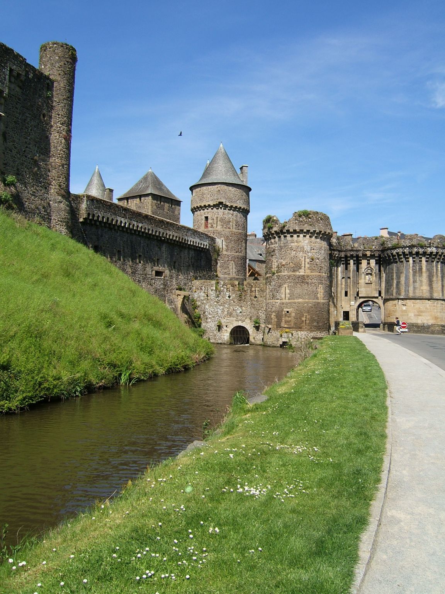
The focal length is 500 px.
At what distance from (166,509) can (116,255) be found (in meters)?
23.2

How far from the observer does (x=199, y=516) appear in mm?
4430

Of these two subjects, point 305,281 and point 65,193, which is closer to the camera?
point 65,193

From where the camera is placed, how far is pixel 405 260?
125 feet

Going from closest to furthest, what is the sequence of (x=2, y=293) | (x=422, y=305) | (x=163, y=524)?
(x=163, y=524)
(x=2, y=293)
(x=422, y=305)

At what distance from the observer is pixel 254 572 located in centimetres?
347

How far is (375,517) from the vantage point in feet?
13.7

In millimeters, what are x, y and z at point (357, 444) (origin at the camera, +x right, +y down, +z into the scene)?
(1707, 1853, 6258)

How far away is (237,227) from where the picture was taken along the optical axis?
40000mm

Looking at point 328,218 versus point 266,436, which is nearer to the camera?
point 266,436

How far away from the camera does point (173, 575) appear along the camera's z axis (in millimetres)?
3463

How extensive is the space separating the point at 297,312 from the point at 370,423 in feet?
79.8

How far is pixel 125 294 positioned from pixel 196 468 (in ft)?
50.5

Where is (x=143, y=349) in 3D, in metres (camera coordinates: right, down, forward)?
(-2.81, 1.85, 17.69)

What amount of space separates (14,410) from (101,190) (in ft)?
109

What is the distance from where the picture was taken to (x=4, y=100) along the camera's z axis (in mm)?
20406

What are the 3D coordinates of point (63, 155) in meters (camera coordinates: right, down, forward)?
(-7.33, -6.55, 22.95)

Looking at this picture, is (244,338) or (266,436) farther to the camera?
(244,338)

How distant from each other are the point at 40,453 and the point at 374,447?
17.4 ft

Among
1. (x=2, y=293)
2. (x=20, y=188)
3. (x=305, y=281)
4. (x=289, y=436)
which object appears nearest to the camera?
(x=289, y=436)

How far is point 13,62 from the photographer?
67.2ft

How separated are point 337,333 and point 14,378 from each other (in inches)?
908

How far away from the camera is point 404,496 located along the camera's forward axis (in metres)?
4.68
